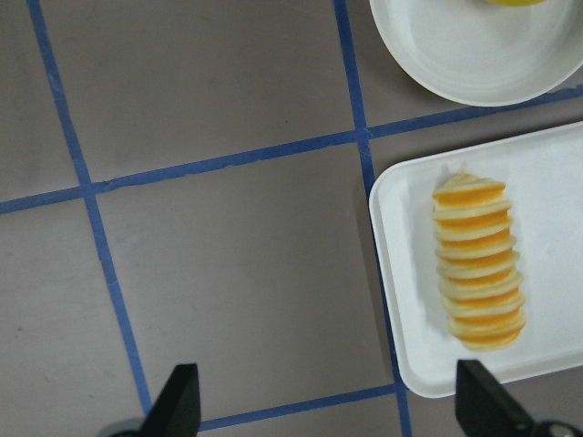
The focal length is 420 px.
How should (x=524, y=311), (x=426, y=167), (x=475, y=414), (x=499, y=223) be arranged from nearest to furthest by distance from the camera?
(x=475, y=414)
(x=499, y=223)
(x=426, y=167)
(x=524, y=311)

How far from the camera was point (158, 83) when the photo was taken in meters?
0.35

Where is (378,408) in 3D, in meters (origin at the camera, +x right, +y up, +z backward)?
(0.082, -0.183, -0.408)

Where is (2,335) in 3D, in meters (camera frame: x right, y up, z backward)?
(-0.264, -0.106, -0.382)

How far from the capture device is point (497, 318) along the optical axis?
350 millimetres

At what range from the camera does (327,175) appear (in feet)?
1.20

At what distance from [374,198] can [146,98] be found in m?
0.21

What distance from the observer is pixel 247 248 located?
37.4 centimetres

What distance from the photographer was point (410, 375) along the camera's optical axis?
1.304ft

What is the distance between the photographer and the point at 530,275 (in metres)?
0.39

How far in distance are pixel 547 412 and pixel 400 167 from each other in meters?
0.29

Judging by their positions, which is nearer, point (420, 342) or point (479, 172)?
point (479, 172)

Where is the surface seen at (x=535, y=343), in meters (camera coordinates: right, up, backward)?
(0.229, -0.119, -0.400)

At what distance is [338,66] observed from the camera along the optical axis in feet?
1.14

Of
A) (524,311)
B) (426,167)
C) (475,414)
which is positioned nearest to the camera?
(475,414)

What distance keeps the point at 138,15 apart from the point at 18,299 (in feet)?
0.88

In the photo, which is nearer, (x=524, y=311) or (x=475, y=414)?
(x=475, y=414)

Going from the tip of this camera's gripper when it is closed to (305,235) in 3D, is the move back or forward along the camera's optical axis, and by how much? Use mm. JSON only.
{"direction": "forward", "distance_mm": 214}

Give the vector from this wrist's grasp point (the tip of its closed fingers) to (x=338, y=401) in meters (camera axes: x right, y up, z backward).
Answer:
(0.031, -0.118, -0.245)

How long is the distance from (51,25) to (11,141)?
0.331ft

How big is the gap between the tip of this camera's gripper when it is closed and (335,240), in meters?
0.22

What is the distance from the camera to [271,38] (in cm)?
34.3

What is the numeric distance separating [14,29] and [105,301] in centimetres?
23.6

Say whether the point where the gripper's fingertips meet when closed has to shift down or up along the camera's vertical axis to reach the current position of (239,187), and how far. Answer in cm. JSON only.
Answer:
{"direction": "up", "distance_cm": 8.5}

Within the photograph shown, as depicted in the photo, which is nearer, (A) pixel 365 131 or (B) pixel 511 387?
(A) pixel 365 131

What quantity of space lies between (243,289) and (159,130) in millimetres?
155

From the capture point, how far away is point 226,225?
0.37 m
